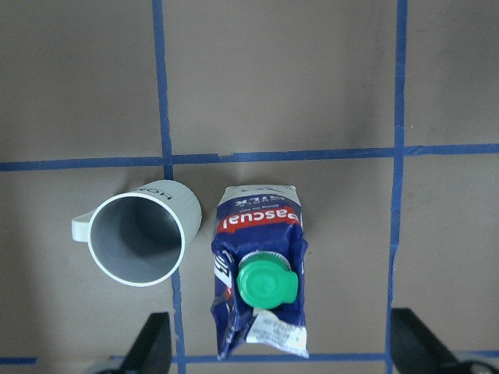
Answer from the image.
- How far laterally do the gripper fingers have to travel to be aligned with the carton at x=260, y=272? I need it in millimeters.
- Left 6 mm
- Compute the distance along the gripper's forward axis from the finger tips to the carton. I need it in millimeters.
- 73 mm
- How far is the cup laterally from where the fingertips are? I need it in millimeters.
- Left 135 mm
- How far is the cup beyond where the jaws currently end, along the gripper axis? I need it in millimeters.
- 227 mm
